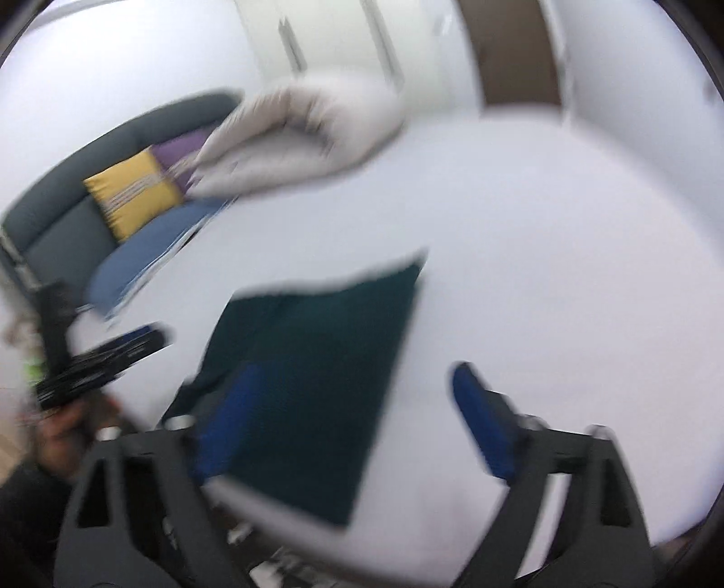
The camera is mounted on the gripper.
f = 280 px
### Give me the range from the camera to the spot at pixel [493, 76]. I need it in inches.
74.9

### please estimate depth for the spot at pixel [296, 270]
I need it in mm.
522

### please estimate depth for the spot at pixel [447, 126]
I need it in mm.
1045

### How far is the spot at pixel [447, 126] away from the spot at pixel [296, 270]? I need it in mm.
1012

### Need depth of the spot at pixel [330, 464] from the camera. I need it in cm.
23.1

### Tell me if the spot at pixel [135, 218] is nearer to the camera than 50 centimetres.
No

